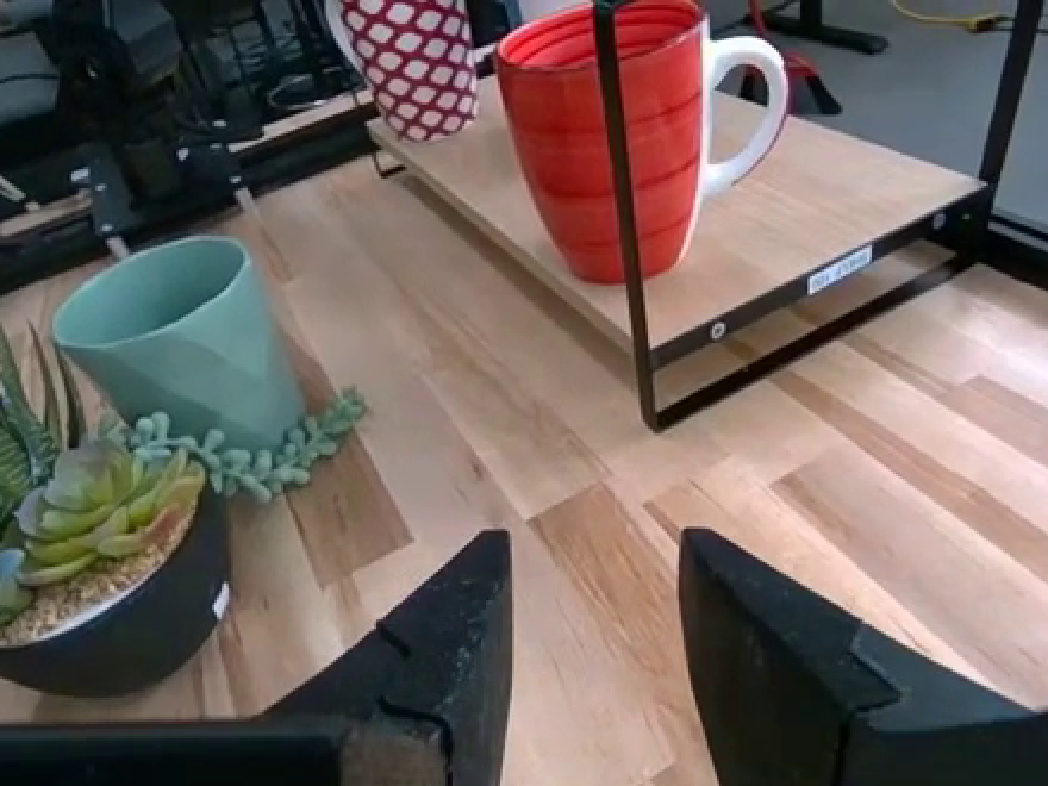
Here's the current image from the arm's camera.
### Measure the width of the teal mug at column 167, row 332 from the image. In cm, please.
7.7

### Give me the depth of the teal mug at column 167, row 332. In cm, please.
30.9

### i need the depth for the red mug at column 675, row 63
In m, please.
0.289

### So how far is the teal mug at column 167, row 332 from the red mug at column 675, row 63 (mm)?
224

